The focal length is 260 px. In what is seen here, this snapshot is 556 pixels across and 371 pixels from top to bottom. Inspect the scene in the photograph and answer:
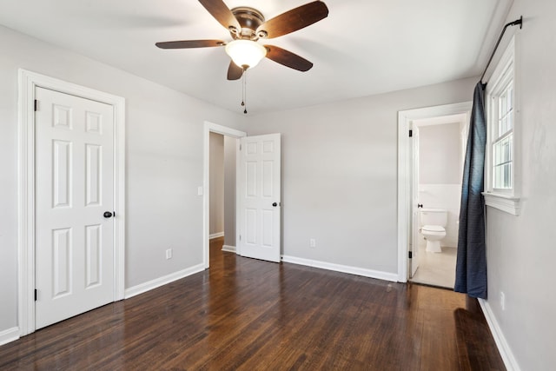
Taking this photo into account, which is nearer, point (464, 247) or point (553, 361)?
point (553, 361)

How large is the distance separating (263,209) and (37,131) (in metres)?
2.87

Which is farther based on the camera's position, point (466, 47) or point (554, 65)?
point (466, 47)

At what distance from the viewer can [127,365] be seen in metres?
1.80

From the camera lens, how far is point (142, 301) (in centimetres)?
279

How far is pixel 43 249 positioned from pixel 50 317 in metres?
0.60

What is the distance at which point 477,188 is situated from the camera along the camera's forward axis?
252 centimetres

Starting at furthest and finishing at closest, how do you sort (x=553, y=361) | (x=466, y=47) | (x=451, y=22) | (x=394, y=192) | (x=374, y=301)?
(x=394, y=192) > (x=374, y=301) > (x=466, y=47) > (x=451, y=22) > (x=553, y=361)

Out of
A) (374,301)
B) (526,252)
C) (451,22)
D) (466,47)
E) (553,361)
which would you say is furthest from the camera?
(374,301)

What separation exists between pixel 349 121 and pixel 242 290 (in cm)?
264

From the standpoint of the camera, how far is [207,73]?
2.86m

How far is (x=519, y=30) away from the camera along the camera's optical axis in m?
1.63

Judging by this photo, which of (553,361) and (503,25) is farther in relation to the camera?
(503,25)

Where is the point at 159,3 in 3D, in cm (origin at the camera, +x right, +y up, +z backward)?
(-80, 123, -178)

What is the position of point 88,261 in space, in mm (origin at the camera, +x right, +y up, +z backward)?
(-1842, -734, -2555)

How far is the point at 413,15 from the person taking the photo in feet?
6.16

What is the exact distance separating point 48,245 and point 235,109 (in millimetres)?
2915

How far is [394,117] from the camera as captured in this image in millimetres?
3404

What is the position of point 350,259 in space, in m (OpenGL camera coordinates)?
(1.02, -1.04, -3.69)

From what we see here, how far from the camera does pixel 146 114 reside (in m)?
3.07

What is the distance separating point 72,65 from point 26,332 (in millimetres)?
2315

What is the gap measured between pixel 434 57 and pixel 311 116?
1823mm

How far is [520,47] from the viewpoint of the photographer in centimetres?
162
